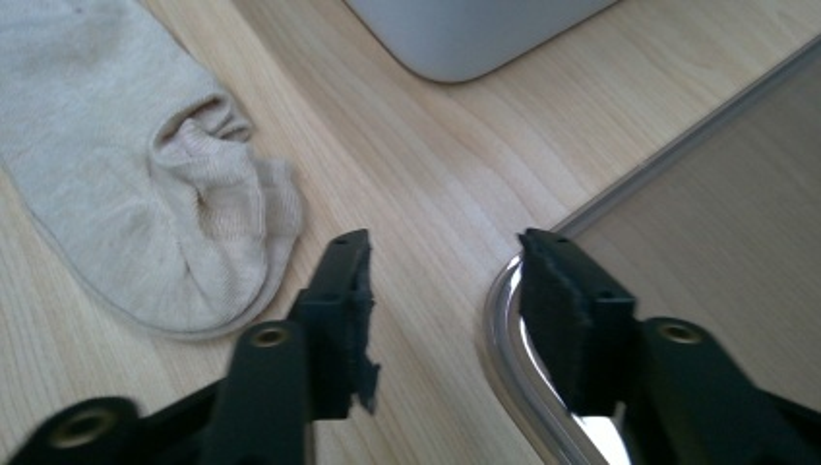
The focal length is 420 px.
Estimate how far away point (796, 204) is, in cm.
17.8
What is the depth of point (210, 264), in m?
0.152
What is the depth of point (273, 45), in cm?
19.6
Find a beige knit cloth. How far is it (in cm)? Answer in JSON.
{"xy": [167, 214], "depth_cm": 15.9}
